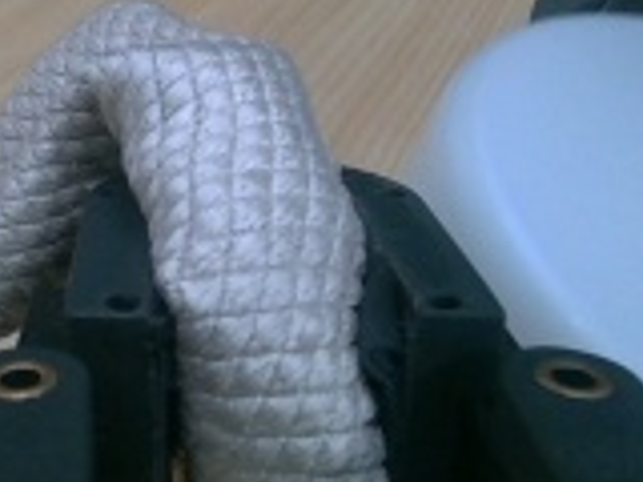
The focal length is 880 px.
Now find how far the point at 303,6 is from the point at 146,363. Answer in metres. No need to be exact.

0.29

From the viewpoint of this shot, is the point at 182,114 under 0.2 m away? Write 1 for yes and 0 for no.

1

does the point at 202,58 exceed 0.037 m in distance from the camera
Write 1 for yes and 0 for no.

1

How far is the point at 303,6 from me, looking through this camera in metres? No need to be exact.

0.35

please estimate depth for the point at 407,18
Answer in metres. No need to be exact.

0.36

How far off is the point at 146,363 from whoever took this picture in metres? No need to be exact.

0.07

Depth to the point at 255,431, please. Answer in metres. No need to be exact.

0.08

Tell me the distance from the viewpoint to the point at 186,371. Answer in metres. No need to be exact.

0.08

